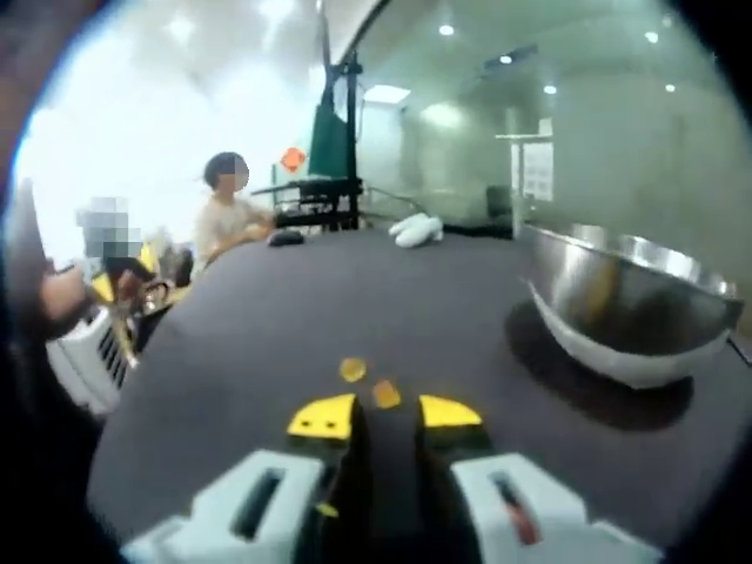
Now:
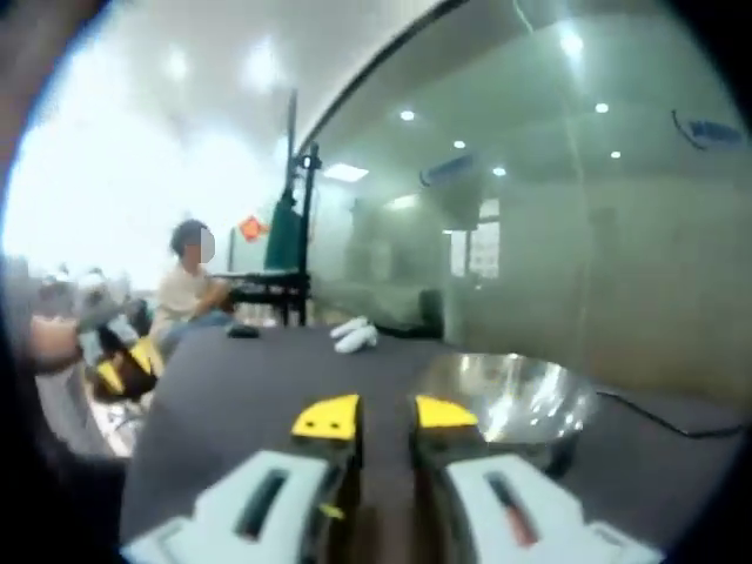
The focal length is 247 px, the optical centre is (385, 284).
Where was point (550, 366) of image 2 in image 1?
[660, 251]
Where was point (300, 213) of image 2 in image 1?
[343, 118]
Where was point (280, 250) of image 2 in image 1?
[325, 156]
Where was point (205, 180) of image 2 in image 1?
[236, 123]
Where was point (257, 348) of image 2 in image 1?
[303, 255]
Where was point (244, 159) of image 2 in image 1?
[275, 95]
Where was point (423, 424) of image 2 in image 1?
on the gripper
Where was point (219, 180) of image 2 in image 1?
[251, 120]
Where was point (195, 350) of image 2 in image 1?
[229, 263]
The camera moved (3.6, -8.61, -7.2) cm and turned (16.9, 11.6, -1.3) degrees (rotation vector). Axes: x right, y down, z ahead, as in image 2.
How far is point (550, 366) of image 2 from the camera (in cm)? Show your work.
In image 1: (660, 251)
Lens distortion: too large to triangulate
Depth by eye ≈ 25.1 cm
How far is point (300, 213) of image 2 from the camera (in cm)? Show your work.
In image 1: (343, 118)
Lens distortion: too large to triangulate
Depth by eye ≈ 94.4 cm
